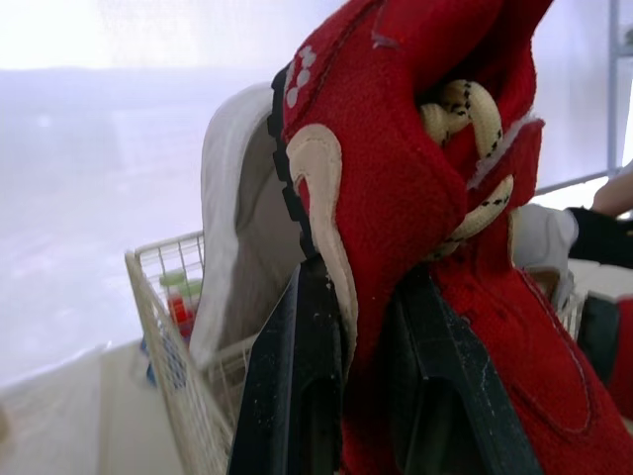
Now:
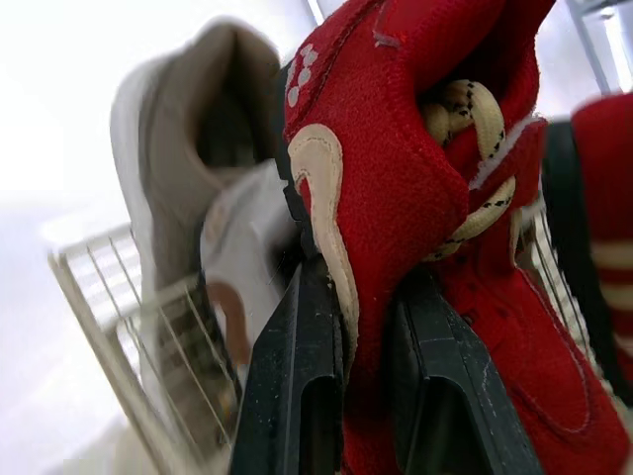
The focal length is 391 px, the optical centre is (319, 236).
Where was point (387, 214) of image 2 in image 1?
on the gripper
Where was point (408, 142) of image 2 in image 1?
on the gripper
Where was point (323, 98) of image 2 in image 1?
on the gripper
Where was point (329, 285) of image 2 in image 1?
on the gripper
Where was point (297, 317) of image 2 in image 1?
on the gripper
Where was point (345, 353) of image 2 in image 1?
on the gripper
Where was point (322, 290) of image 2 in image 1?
on the gripper
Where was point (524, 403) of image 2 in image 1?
on the gripper
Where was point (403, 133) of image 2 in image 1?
on the gripper
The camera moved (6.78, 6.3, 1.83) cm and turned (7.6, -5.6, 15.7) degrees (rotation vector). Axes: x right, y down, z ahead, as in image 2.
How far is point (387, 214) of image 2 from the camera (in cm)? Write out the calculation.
Match in image 1: it moves with the camera, so can't triangulate
Estimated depth ≈ 6.7 cm
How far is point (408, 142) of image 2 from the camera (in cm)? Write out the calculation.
Match in image 1: it moves with the camera, so can't triangulate
Estimated depth ≈ 6.4 cm
